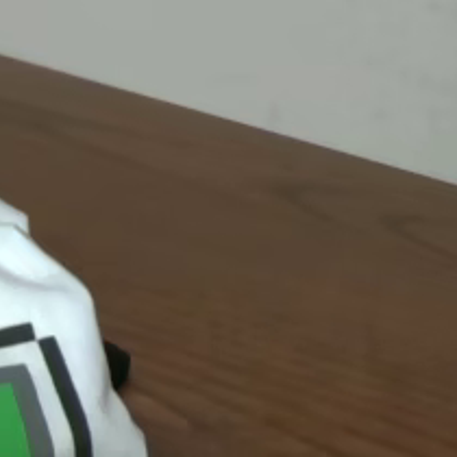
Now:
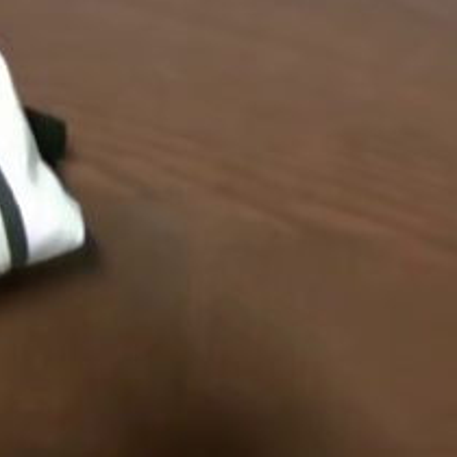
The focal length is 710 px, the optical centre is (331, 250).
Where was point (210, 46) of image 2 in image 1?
[261, 285]
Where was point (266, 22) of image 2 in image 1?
[313, 264]
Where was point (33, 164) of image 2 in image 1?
[106, 392]
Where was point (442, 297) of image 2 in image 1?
out of view
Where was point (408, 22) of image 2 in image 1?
[443, 266]
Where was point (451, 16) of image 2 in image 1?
out of view
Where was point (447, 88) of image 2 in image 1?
out of view
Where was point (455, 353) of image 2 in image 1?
out of view
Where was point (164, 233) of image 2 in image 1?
out of view
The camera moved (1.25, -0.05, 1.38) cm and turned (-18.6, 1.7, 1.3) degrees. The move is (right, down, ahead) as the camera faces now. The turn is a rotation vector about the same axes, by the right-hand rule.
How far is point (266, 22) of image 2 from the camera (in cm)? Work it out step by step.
In image 1: (313, 264)
Lens distortion: small
Without the rotation = (313, 264) rotated by (18.6, -1.7, -1.3) degrees = (288, 27)
Shift in x = 288 - 266 = 22 px
Pixels from centre = 288 - 331 = -43 px
Depth = (focal length × move right - pixels from centre × move ahead) / shift = (710 × 1.25 - (-43) × 1.38) / 22 = (887.5 - (-59.34)) / 22 = 946.84 / 22 = 43.0 cm
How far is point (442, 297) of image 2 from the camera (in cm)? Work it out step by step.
In image 1: out of view, so can't triangulate
Depth by eye ≈ 32.1 cm
